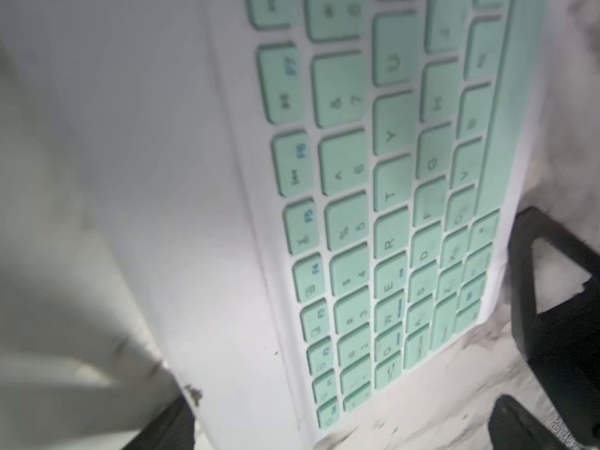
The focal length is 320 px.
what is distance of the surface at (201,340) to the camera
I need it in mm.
Its depth is about 79 mm.

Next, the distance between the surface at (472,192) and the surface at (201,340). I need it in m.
Best guess: 0.098 m.

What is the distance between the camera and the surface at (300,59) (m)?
0.066 m.

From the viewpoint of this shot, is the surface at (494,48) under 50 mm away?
no

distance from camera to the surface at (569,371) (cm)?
Looks like 12.9 cm.

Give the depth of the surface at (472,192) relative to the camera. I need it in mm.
Estimated at 110 mm.

